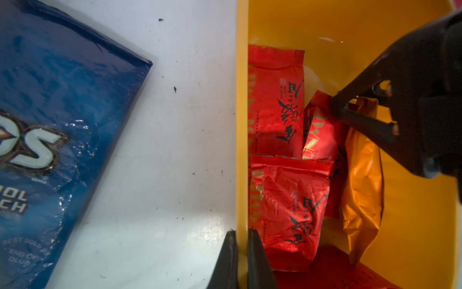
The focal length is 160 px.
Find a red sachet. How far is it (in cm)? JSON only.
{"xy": [289, 183], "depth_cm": 11.7}
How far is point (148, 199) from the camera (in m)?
0.128
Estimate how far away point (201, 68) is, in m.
0.134
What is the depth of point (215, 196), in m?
0.141
